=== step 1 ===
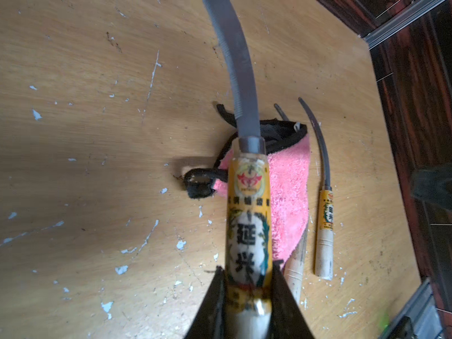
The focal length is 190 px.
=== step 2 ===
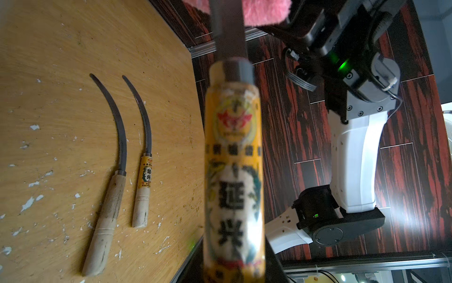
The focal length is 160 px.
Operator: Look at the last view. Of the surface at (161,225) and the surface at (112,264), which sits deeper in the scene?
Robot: The surface at (161,225) is deeper.
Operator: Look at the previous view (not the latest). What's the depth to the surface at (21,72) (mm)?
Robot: It's 165 mm away.
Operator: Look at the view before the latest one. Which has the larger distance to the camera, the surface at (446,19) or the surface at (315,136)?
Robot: That would be the surface at (446,19).
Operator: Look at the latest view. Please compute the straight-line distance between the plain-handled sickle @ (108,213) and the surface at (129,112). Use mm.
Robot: roughly 184 mm
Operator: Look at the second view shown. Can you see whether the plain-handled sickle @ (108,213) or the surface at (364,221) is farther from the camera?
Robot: I'd go with the surface at (364,221).
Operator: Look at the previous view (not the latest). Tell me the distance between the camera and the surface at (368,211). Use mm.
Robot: 393 mm or so.
